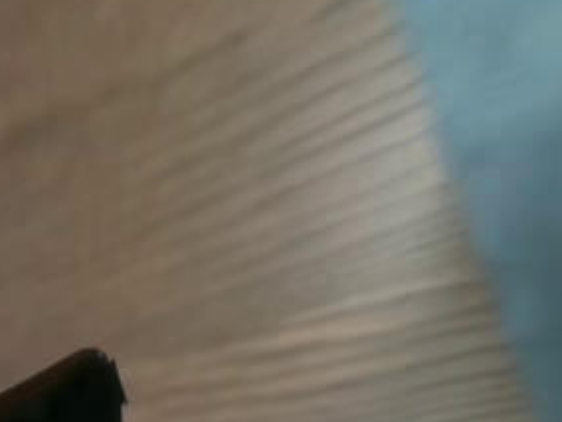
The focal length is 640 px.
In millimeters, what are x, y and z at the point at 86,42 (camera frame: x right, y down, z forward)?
(-82, -73, 290)

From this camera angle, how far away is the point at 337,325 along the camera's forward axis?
0.27 m

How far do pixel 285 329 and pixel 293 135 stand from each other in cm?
8.0

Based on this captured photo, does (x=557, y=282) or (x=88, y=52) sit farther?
(x=88, y=52)

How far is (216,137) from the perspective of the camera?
27.3cm

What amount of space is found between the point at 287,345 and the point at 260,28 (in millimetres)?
130

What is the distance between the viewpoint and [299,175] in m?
0.26

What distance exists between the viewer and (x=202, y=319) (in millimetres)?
287

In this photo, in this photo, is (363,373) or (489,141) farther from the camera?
(363,373)

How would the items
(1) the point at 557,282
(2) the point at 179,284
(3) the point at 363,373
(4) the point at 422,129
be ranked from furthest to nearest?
(2) the point at 179,284 → (3) the point at 363,373 → (4) the point at 422,129 → (1) the point at 557,282

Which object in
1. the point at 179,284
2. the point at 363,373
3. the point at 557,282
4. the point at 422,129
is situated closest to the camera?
the point at 557,282

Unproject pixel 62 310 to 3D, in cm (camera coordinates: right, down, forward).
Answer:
(-9.5, 4.3, 31.2)

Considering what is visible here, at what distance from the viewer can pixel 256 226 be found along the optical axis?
0.27 m

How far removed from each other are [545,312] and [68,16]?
0.23 m

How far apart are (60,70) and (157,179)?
2.58 inches

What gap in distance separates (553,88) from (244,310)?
161 millimetres

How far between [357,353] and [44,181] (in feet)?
0.52

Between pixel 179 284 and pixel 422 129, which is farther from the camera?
pixel 179 284

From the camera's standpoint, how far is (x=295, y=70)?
25.6 cm

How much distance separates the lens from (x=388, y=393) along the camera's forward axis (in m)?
0.26

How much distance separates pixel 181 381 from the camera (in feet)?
0.97

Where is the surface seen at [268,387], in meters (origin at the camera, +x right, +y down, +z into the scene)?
(-0.004, 0.073, 0.280)

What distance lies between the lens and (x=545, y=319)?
0.610ft
